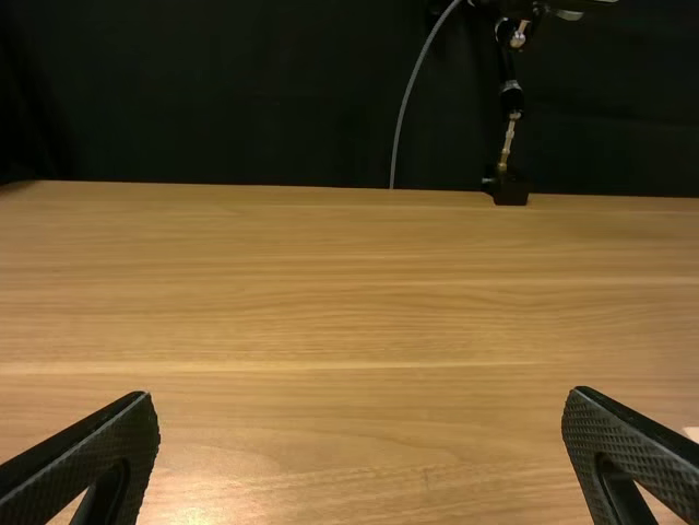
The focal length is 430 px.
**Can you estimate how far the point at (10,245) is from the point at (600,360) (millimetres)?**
557mm.

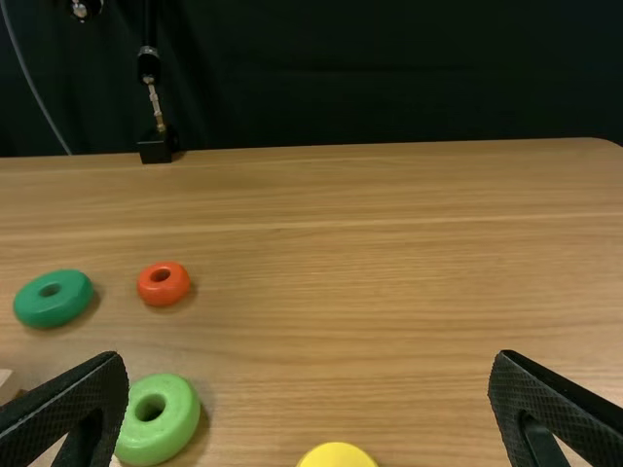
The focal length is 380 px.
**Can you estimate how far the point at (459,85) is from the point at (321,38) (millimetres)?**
243mm.

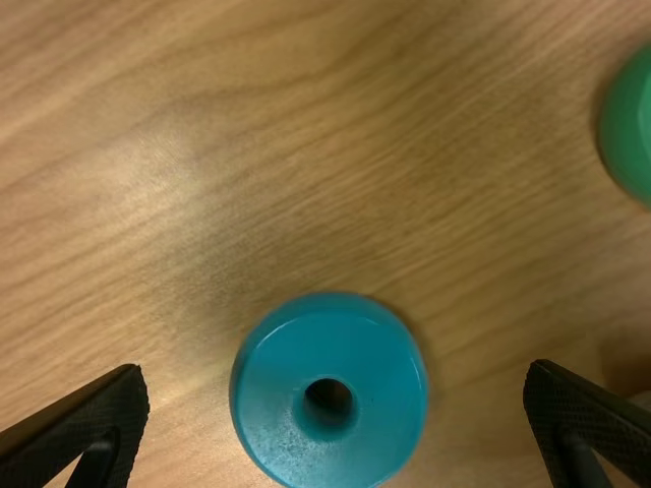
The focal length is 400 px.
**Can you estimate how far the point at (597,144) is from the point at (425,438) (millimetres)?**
116mm.

